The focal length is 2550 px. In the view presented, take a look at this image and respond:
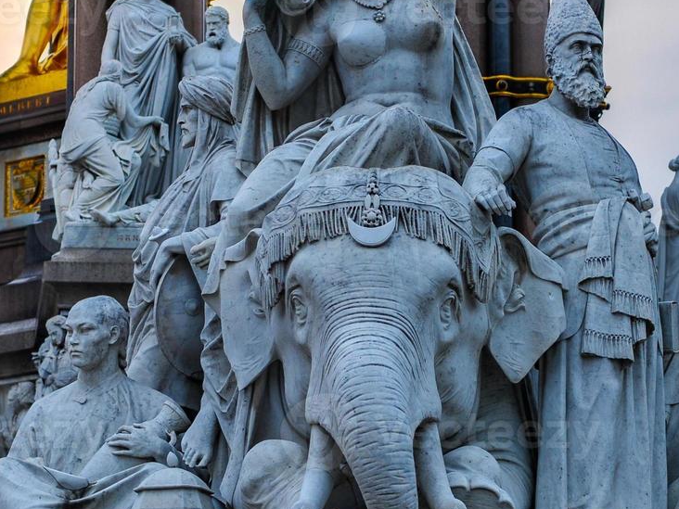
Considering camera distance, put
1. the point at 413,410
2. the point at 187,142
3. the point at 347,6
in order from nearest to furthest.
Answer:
the point at 413,410 → the point at 347,6 → the point at 187,142

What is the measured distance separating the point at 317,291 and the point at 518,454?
3.81 feet

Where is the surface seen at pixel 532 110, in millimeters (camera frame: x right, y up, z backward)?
(793, 589, -10422)

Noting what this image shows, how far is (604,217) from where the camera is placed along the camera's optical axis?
397 inches

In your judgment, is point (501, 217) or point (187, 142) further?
point (187, 142)

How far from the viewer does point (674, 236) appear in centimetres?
2946

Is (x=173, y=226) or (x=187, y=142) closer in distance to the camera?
(x=173, y=226)

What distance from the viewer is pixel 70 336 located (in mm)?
10643

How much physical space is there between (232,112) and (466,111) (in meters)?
1.13

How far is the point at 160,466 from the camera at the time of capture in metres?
10.2

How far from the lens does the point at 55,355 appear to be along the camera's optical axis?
12438 mm

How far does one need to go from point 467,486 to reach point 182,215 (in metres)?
2.94

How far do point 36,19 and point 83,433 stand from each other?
22407mm

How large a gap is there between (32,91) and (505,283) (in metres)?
22.2

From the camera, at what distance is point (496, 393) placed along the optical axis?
32.7 ft

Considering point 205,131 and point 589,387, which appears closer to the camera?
point 589,387

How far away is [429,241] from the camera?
9378 millimetres

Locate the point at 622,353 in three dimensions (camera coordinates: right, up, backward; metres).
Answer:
(1.10, -0.39, -9.90)

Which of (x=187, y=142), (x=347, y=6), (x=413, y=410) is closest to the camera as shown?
(x=413, y=410)

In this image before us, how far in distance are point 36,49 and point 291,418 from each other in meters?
23.2

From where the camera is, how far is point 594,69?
10.5 meters

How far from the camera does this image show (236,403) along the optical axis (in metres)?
10.1

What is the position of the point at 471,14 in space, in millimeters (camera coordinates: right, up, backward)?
(1597, 2902, -30734)
